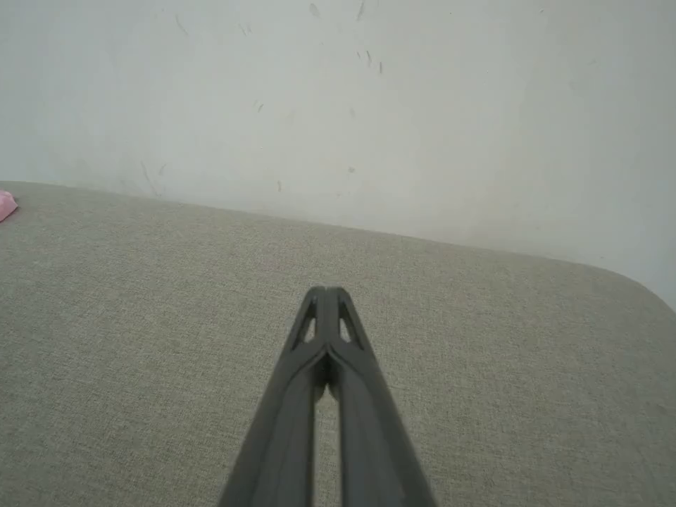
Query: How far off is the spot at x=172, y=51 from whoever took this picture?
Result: 20.3 in.
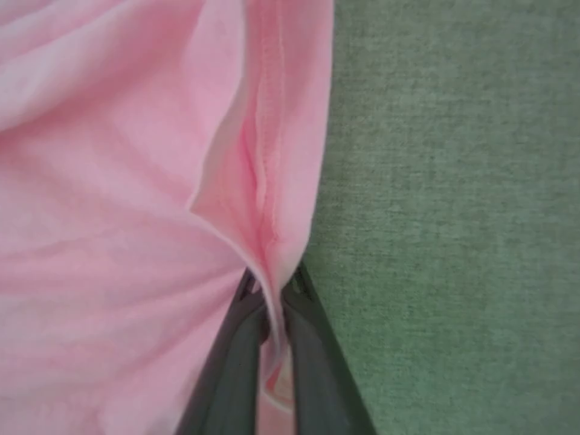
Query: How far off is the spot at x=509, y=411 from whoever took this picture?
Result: 4.2 in.
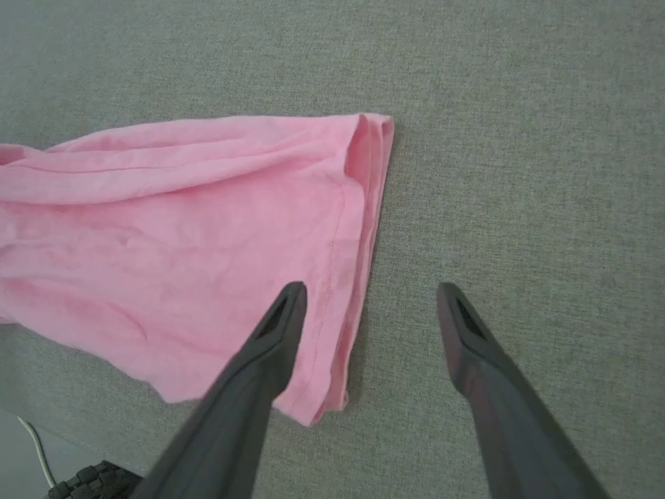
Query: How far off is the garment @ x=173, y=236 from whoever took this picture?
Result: 8.5 in.
